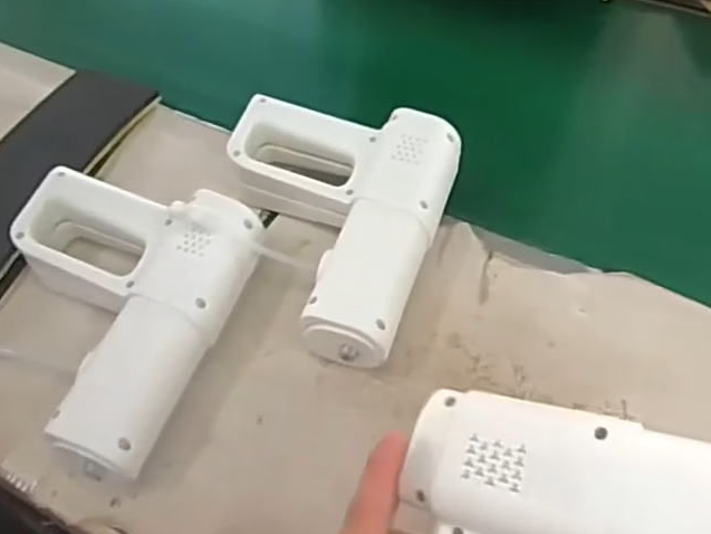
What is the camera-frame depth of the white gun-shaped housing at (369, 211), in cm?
58.7
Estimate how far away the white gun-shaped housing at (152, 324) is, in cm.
54.2
